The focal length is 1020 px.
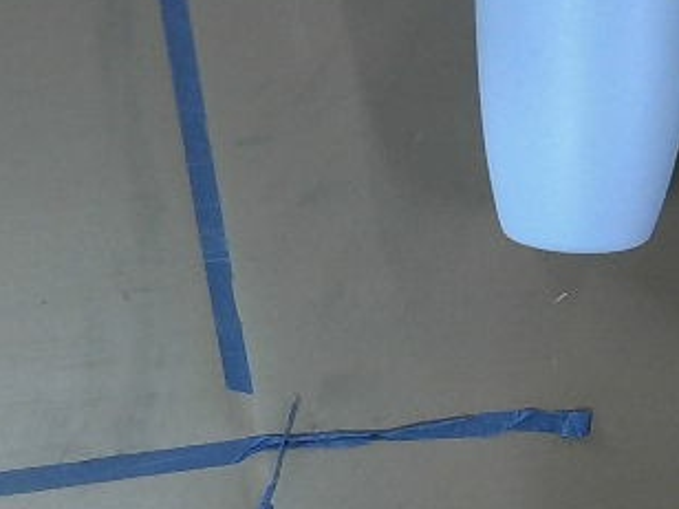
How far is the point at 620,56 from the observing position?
0.309m

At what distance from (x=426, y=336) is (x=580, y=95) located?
0.405 feet

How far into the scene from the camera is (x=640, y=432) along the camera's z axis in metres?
0.399

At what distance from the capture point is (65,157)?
395mm

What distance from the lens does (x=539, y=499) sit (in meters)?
0.406

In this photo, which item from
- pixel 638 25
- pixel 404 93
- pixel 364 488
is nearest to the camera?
pixel 638 25

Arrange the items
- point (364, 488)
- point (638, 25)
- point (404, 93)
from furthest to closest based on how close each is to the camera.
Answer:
point (364, 488) → point (404, 93) → point (638, 25)

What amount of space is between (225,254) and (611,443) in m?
0.170

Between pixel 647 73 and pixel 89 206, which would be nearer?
pixel 647 73

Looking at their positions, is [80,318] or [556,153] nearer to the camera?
[556,153]

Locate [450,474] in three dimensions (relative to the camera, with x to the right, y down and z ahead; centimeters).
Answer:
(4.4, 8.9, 40.6)

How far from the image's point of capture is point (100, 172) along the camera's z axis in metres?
0.395

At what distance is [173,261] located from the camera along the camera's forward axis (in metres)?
0.399

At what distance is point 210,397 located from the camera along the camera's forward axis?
407 mm

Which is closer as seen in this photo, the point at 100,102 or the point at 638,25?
the point at 638,25

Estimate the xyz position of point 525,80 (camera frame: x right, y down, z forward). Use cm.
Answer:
(5.9, -5.5, 32.1)

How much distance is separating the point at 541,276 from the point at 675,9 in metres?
0.120

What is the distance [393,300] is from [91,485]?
14.1 centimetres

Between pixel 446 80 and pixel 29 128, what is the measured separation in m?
0.155

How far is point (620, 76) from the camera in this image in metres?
0.311

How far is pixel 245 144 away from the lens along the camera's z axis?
1.280 ft

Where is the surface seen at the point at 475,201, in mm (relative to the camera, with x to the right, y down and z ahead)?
(52, -20, 388)

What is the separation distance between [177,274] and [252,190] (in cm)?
4.3
